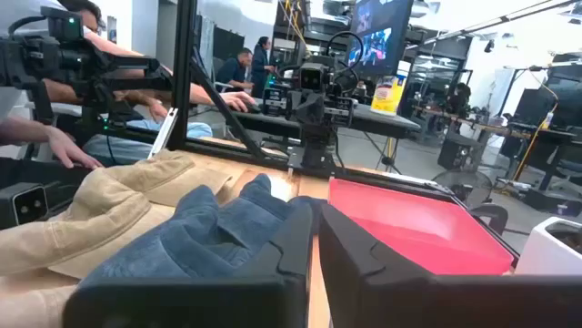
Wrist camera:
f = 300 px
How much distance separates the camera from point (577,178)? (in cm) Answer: 335.2cm
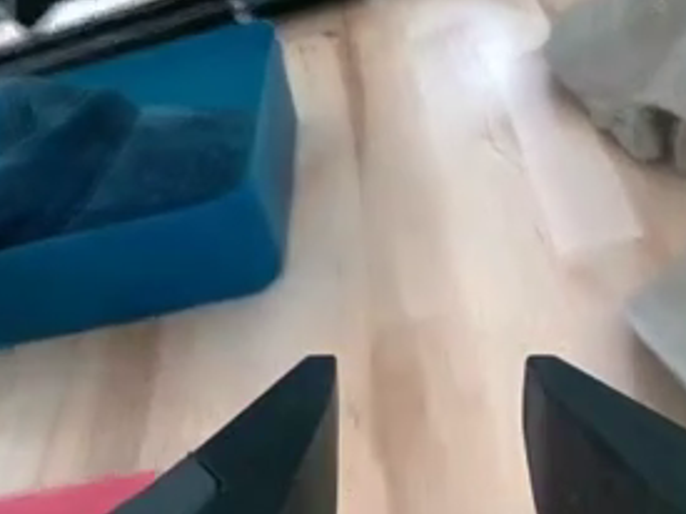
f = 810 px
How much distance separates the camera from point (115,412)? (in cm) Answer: 39.8cm
